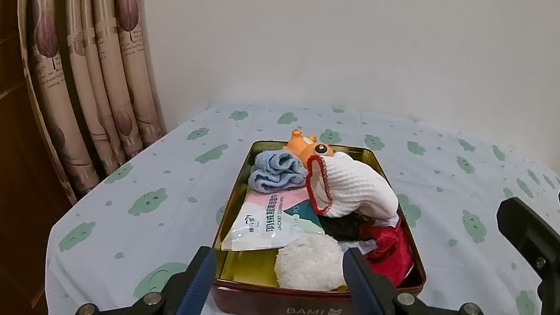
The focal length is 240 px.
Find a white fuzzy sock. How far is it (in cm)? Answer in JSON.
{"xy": [342, 185], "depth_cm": 22.1}
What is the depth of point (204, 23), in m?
0.565
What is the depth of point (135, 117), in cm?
71.9
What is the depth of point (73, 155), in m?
0.503
